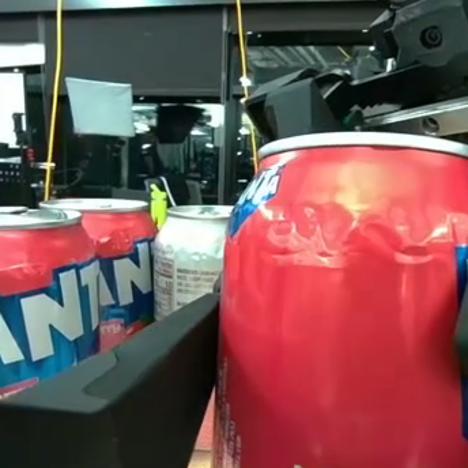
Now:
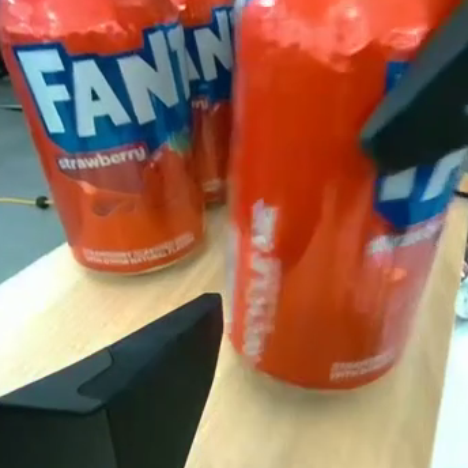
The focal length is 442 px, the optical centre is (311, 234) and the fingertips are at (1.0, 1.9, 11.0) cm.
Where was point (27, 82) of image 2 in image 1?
out of view
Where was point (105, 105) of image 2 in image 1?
out of view
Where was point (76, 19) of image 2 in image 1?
out of view
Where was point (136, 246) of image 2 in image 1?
out of view
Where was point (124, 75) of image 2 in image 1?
[25, 312]
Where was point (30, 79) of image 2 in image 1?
out of view
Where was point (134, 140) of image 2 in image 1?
[23, 379]
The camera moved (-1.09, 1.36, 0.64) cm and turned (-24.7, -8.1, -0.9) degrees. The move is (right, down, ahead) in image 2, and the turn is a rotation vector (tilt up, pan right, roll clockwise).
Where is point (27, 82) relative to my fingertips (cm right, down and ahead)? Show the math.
Match in image 1: out of view, so can't triangulate
Estimated depth: about 15.2 cm
Right of the camera: about -9.9 cm
Down from the camera: about -5.3 cm
Offset = (right, down, depth) - fingertips = (-9.9, -5.3, 15.2) - (1.0, 1.9, 11.0) = (-10.9, -7.2, 4.2) cm
Would closing now pinch that exact spot? no
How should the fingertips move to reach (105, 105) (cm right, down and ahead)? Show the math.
Match in image 1: out of view, so can't triangulate
Estimated depth: about 15.7 cm
Right of the camera = (x - centre x) * depth / focal length = (105 - 311) * 15.7 / 442 = -7.3 cm
Down from the camera = (y - centre y) * depth / focal length = (105 - 234) * 15.7 / 442 = -4.6 cm
Offset = (right, down, depth) - fingertips = (-7.3, -4.6, 15.7) - (1.0, 1.9, 11.0) = (-8.3, -6.5, 4.7) cm
Would closing now pinch that exact spot? no
